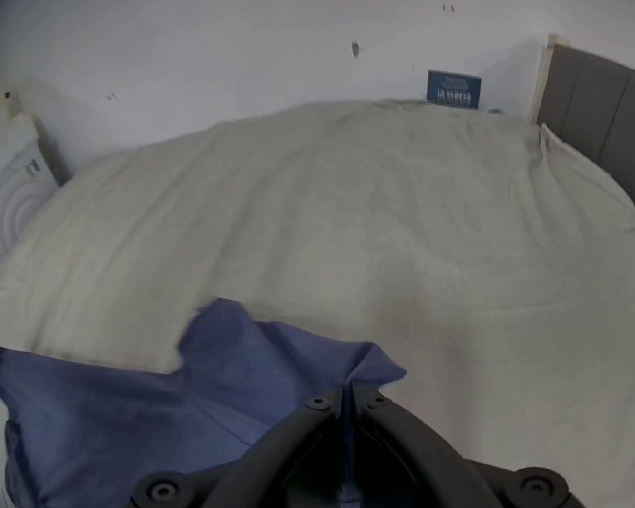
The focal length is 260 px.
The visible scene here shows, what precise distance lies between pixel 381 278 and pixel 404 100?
715 mm

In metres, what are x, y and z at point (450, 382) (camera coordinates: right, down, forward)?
(0.101, 0.099, 0.165)

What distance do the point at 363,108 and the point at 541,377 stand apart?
69.0cm

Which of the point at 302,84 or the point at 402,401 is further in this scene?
the point at 302,84

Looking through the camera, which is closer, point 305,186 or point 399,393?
point 399,393

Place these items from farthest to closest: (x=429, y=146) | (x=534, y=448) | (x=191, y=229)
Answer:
(x=429, y=146), (x=191, y=229), (x=534, y=448)

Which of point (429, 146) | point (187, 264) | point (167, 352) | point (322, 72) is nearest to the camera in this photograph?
point (167, 352)

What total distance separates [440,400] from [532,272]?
17.5cm

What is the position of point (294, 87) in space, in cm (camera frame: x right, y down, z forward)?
(-8.9, -53.1, 72.4)

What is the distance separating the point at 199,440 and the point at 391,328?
187mm

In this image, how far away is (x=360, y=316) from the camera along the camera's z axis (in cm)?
21.8

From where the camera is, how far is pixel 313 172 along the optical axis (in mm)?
390

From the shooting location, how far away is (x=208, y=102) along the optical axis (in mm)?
775

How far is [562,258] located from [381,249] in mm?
225

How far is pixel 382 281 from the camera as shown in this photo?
9.36 inches

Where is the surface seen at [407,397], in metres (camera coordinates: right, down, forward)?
(0.065, 0.108, 0.165)

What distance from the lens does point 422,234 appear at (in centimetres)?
27.0

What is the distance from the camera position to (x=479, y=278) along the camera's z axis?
8.64 inches

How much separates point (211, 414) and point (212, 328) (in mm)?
76

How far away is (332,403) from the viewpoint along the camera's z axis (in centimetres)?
8.4

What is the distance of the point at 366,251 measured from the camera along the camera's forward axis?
0.869 feet

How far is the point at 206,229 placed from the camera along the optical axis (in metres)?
0.336
